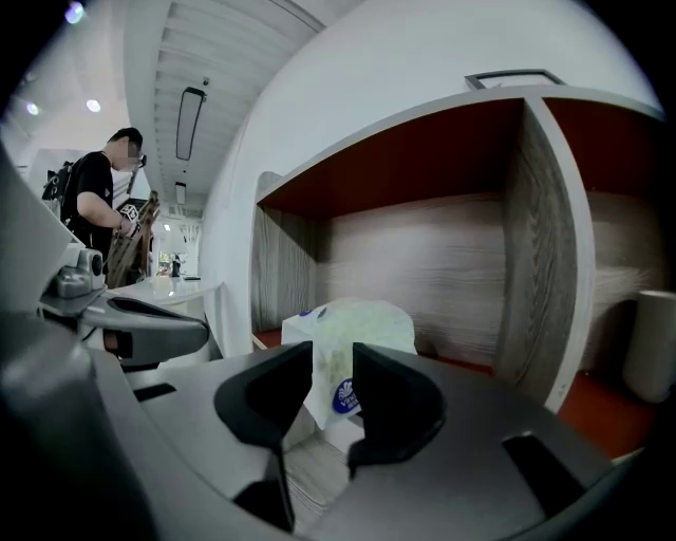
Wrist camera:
distance from the point at [307, 325] to the point at [391, 311]? (Unit: centimetres) Leave out the unit.
7.3

How far does the camera sit from the point at [435, 191]? (Unit: centimetres) Leave out the unit.
16.3

Between the point at [217, 189] and the point at [275, 220], what's the distance? (Unit: centimetres) Leave out the unit.
231.1

